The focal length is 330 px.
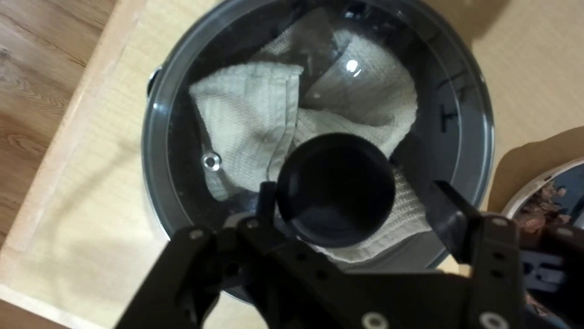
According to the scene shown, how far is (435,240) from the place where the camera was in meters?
0.230

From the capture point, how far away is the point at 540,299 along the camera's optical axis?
4.64 inches

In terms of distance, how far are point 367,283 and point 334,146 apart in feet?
0.219

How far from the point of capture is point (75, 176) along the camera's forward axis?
11.63 inches

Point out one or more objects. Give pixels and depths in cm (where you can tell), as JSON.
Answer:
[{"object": "glass lid", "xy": [315, 121]}, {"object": "black knob", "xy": [335, 189], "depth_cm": 14.7}]

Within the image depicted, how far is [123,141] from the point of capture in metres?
0.289

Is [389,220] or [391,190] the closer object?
[391,190]

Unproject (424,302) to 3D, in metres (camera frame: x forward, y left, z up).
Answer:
(0.085, -0.033, -0.035)

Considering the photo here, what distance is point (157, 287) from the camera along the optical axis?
0.087 metres

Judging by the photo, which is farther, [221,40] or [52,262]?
[52,262]

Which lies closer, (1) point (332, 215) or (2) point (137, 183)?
(1) point (332, 215)

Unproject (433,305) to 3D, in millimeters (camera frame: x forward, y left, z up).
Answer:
(85, -35, -35)

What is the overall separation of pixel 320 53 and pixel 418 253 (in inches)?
6.22

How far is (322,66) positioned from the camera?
9.17 inches

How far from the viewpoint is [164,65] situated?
0.186m

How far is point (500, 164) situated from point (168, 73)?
291 millimetres

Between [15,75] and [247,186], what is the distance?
1158 mm

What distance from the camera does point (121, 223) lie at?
0.310 m
